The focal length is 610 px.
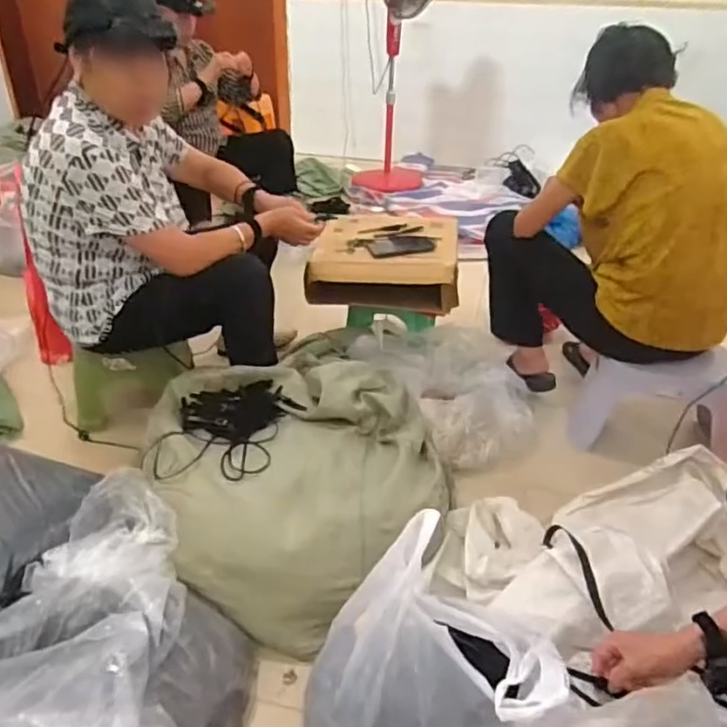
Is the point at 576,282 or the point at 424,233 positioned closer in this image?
the point at 576,282

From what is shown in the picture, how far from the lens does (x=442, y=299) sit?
157.9cm

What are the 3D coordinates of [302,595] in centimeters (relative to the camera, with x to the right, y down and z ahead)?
(-9.4, 36.1, 95.0)

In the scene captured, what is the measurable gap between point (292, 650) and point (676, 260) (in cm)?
100.6

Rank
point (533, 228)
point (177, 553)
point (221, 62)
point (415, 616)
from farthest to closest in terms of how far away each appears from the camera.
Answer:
point (221, 62)
point (533, 228)
point (177, 553)
point (415, 616)

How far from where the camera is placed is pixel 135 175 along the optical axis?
1183 millimetres

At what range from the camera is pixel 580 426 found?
1.486 m

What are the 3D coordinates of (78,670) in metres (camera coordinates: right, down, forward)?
(-0.342, 0.370, 0.734)

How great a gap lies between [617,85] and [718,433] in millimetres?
812

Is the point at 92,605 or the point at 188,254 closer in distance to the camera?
the point at 92,605

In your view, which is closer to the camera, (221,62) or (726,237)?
(726,237)

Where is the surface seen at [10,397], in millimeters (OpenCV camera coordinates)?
(-918, 87, 1589)

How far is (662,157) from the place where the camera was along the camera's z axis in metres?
1.159

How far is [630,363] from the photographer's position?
4.759ft

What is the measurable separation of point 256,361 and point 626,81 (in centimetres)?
100.7

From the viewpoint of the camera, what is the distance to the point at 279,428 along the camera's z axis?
3.844ft

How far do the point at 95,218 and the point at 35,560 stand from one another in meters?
0.630

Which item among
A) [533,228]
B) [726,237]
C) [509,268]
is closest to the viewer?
[726,237]

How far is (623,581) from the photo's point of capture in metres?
1.020

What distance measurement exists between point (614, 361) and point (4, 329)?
1.804 metres

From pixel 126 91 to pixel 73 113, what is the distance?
0.126 m

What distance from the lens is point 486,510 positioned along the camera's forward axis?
1.212 m

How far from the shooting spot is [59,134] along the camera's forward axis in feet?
3.695
